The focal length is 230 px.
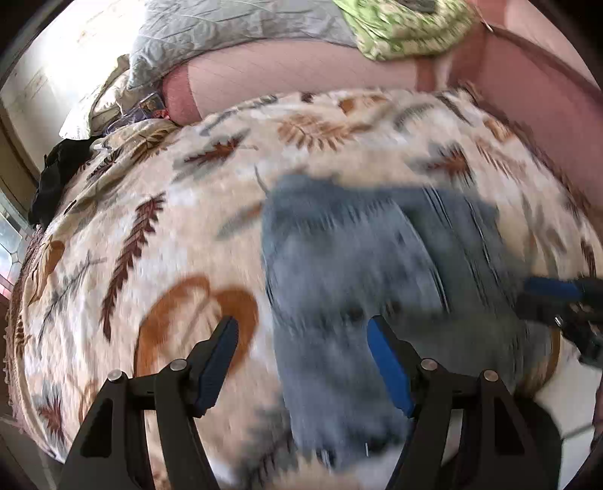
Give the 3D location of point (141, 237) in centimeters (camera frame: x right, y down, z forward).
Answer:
(-21.1, -2.8, 25.4)

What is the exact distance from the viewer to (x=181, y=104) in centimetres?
44.4

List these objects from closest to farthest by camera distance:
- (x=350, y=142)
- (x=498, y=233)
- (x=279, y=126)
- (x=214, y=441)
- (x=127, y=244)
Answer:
(x=214, y=441)
(x=498, y=233)
(x=127, y=244)
(x=350, y=142)
(x=279, y=126)

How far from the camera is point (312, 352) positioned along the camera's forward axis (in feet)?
0.47

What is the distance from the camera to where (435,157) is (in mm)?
294

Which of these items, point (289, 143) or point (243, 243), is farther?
point (289, 143)

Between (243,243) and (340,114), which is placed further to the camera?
(340,114)

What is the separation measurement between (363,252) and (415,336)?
0.221 ft

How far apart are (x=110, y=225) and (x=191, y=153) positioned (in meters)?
0.19

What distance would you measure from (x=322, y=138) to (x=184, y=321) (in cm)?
31.8

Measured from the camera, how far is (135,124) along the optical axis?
0.42 m

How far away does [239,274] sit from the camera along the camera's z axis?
21.4 cm

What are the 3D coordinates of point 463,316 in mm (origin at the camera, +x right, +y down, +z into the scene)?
(108, 39, 123)

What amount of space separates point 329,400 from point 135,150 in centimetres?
56.5

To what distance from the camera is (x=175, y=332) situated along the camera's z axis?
7.10 inches

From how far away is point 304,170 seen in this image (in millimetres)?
290

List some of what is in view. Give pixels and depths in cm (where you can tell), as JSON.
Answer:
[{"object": "dark garment", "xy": [56, 173]}, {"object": "grey quilt", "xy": [225, 26]}, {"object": "green patterned cloth", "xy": [407, 22]}, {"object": "leaf-print blanket", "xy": [150, 234], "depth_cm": 25.5}, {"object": "pink backrest", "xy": [301, 71], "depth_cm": 43.9}, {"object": "blue denim pants", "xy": [358, 271], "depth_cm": 15.2}]

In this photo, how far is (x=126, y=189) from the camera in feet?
1.06
